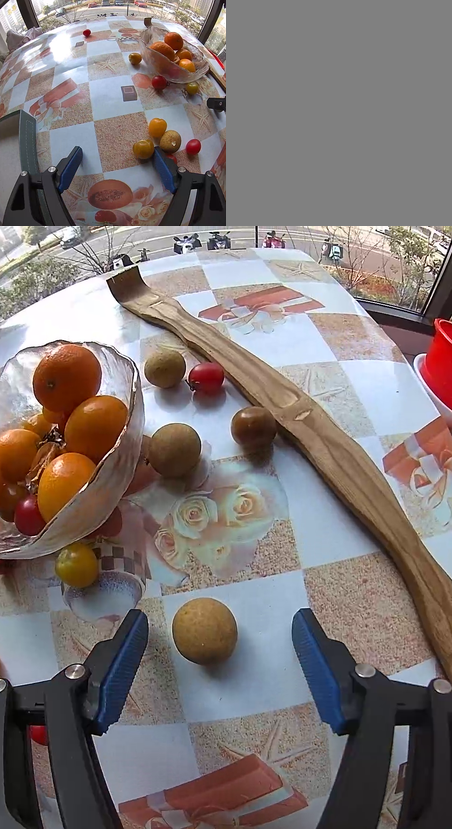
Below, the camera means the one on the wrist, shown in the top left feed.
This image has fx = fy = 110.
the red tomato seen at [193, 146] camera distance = 10.3cm
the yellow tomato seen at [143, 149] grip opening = 2.2cm
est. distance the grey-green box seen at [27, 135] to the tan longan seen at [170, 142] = 17.2cm
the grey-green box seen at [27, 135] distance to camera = 10.2cm
